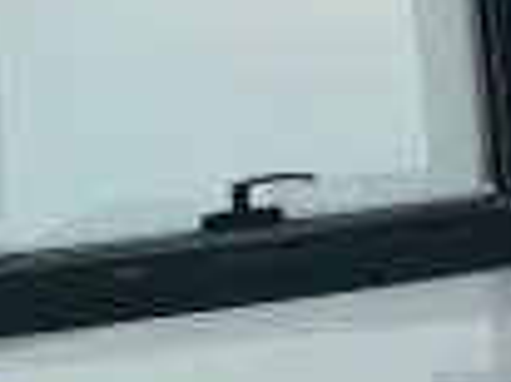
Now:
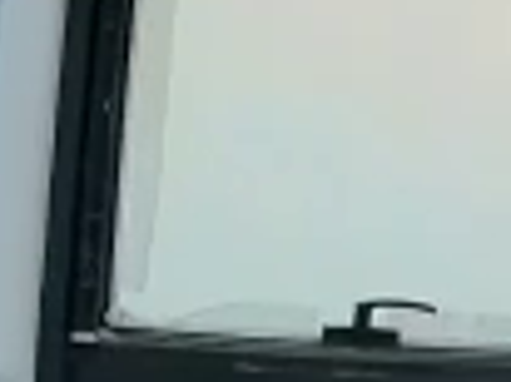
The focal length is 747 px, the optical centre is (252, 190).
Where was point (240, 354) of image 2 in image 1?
[117, 261]
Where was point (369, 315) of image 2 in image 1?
[247, 194]
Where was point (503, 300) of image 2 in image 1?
[385, 154]
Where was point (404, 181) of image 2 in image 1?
[258, 48]
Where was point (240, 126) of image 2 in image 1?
[74, 20]
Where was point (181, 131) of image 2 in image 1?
[12, 37]
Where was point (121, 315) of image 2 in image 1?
out of view
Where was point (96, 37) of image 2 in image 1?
out of view
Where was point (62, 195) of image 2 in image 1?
out of view
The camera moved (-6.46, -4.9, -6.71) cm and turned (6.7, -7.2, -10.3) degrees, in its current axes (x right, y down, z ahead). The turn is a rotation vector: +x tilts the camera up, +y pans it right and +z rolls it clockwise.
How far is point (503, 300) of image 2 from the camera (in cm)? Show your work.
In image 1: (385, 154)
Lens distortion: too large to triangulate
Estimated depth ≈ 113.0 cm
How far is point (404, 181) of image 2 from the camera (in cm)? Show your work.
In image 1: (258, 48)
Lens distortion: small
Without the rotation = (258, 48) rotated by (-6.7, 7.2, 10.3) degrees = (369, 147)
Parallax in x = 369 - 404 = -35 px
Pixels from centre = 369 - 252 = 117 px
Depth = (focal length × move right - pixels from centre × move ahead) / parallax = (747 × (-6.46) - 117 × (-6.71)) / (-35) = (-4825.62 - (-785.07)) / (-35) = -4040.55 / (-35) = 115.4 cm
